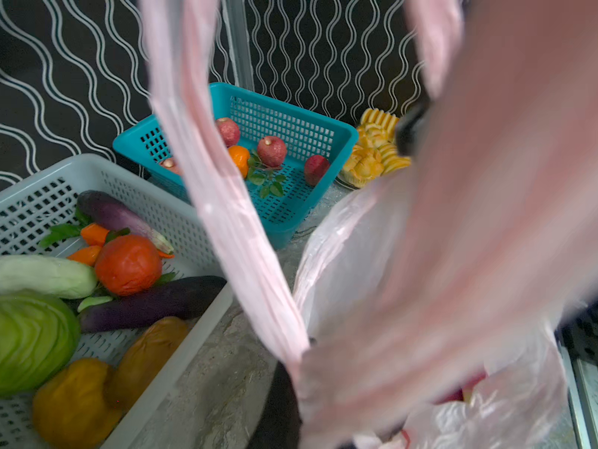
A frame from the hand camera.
How far does the camera sit from the spot at [121, 146]?
Options: 41.0cm | 84.8cm
Answer:
41.0cm
From where this photo was taken, how far away is the spot at [176, 362]?
Options: 22.9cm | 11.2cm | 46.9cm
Answer:
22.9cm
Depth-wise, which is further back, the spot at [161, 342] or the spot at [132, 283]?
Options: the spot at [161, 342] | the spot at [132, 283]
Answer:
the spot at [132, 283]
Camera-to-spot at [371, 124] range?
Options: 83.4cm | 54.9cm | 36.2cm
Answer:
54.9cm
From the spot at [68, 60], how far is the spot at [371, 124]?
Options: 53.5cm | 107.1cm
Answer:
53.5cm
